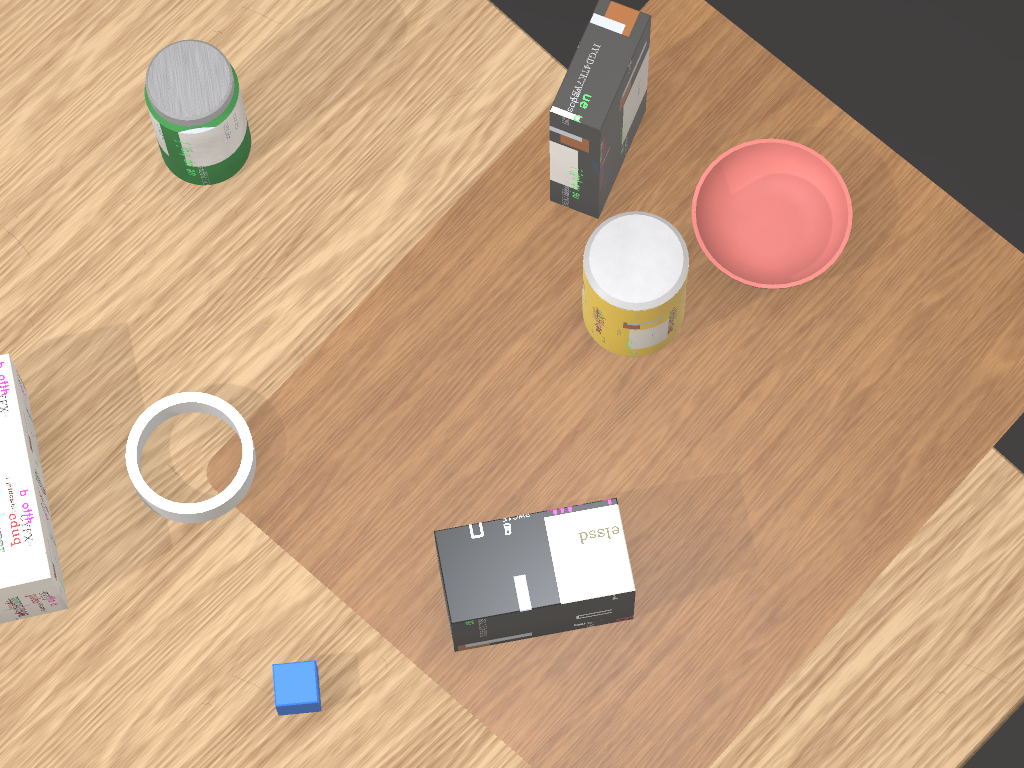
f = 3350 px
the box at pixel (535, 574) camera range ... 2.3 m
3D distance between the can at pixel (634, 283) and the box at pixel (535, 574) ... 0.2 m
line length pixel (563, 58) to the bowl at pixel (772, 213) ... 0.8 m
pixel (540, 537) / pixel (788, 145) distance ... 0.4 m
